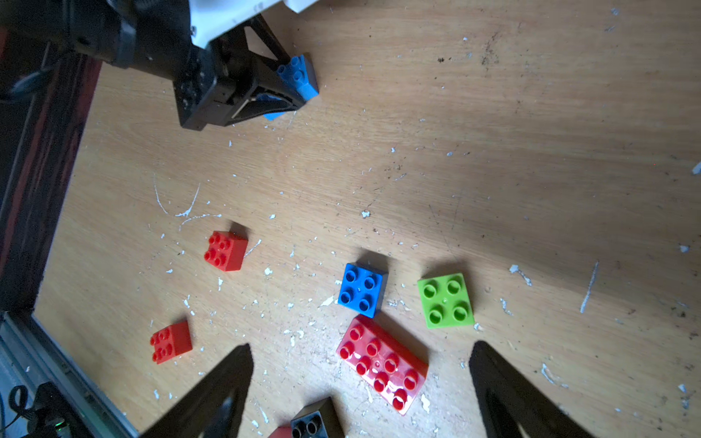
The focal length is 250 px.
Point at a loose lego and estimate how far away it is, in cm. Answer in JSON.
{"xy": [362, 289], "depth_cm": 19.1}
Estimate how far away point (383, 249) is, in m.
0.209
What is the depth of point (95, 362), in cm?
34.6
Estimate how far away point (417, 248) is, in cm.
19.8
